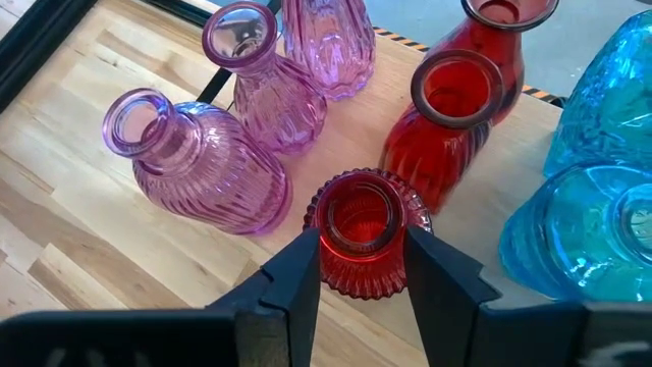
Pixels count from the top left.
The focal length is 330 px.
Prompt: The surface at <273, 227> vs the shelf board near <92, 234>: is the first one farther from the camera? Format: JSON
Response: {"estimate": false}

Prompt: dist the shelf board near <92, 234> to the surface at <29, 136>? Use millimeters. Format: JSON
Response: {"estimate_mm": 205}

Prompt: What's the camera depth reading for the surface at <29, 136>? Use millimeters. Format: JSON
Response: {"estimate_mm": 486}

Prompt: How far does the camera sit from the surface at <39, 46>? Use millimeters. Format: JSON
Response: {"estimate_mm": 520}

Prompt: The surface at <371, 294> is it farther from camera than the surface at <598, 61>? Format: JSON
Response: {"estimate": false}

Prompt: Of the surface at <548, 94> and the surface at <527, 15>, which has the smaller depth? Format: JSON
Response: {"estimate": "surface at <527, 15>"}

